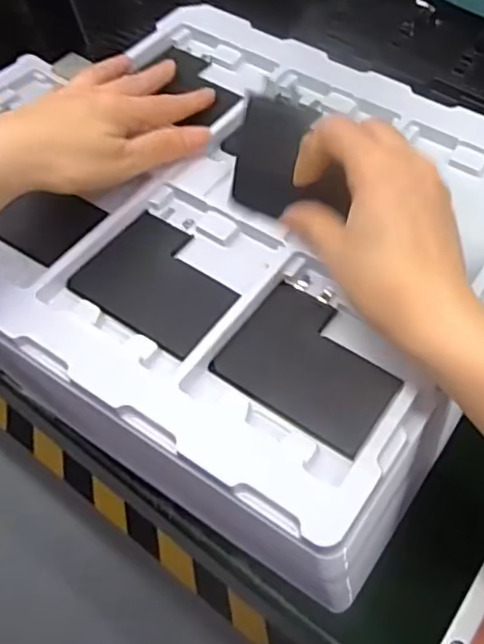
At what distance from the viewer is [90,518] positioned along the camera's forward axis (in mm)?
1304

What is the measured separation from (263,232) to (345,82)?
0.458ft

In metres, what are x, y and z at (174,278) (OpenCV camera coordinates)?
(-0.032, -0.025, 0.348)

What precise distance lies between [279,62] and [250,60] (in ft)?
0.079

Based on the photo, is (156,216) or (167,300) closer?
(167,300)

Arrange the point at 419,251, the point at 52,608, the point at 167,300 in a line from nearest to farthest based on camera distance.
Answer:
the point at 419,251
the point at 167,300
the point at 52,608

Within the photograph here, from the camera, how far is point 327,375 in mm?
307

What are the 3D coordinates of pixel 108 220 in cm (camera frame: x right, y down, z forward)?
(-7.1, -6.0, 37.4)

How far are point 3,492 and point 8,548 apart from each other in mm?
112

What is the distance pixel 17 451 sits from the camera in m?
1.273

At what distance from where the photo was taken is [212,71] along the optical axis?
439 millimetres

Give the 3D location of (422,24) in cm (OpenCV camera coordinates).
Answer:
(15.1, -24.7, 46.7)

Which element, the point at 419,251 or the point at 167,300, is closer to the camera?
the point at 419,251

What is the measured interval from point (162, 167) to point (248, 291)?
10.4 cm

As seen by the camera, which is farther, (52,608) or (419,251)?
(52,608)

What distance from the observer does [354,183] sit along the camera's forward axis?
267 mm

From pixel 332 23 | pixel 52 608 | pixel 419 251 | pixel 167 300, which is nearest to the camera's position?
pixel 419 251

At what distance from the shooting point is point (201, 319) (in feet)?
1.070

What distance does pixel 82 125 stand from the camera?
34.3cm

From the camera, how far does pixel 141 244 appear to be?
1.215 ft

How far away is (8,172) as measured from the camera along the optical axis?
322mm

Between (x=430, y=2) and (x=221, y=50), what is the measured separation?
18.8 centimetres

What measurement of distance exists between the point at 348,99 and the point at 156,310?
19.8cm
